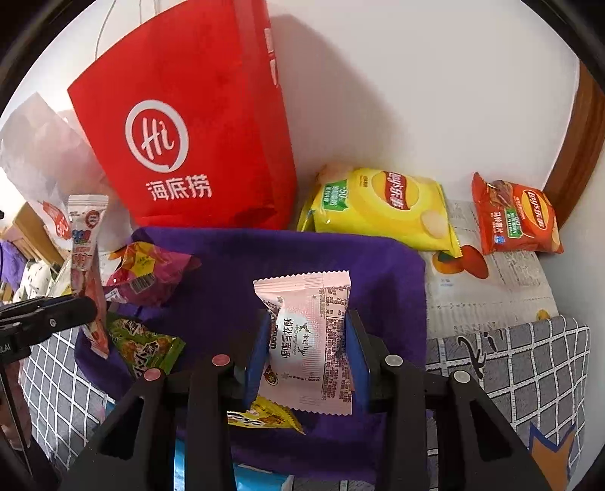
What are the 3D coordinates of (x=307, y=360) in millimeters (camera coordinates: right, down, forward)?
(0, 52, 109)

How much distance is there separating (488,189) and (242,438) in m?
0.40

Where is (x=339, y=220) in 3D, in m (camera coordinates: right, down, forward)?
(0.033, -0.038, 0.238)

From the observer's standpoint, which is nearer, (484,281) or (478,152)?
(484,281)

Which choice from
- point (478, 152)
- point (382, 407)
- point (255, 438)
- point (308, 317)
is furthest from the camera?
point (478, 152)

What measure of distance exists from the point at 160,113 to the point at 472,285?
0.36 m

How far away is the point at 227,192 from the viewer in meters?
0.21

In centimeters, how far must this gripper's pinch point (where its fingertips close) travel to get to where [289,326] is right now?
1.9

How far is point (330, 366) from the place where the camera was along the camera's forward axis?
109 mm

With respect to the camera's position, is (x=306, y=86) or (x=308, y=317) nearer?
(x=308, y=317)

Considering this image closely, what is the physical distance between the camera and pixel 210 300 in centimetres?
22.5

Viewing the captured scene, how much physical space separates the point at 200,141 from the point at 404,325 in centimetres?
23.3

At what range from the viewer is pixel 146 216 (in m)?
0.26

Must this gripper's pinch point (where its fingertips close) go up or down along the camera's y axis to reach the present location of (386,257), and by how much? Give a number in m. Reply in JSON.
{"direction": "up", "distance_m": 0.036}

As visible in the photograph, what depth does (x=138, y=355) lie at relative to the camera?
0.15 m

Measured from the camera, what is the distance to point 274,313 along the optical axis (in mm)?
118

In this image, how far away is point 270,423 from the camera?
0.13 meters

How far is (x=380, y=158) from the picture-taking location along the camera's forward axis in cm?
28.3

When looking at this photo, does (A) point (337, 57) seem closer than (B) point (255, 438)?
No

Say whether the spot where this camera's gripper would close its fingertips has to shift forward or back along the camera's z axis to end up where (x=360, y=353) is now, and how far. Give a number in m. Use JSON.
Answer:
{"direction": "back", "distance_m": 0.045}

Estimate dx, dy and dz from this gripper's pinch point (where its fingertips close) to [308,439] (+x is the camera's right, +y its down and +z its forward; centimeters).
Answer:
(0.0, 10.1, 0.8)

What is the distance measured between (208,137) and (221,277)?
0.14 metres

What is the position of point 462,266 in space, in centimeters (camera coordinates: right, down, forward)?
(18.4, 1.1, 23.3)

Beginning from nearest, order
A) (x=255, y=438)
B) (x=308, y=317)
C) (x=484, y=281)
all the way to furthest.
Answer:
(x=308, y=317) < (x=255, y=438) < (x=484, y=281)

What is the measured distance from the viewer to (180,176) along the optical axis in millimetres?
205

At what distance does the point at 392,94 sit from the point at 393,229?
0.16 m

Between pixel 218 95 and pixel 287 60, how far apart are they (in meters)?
0.12
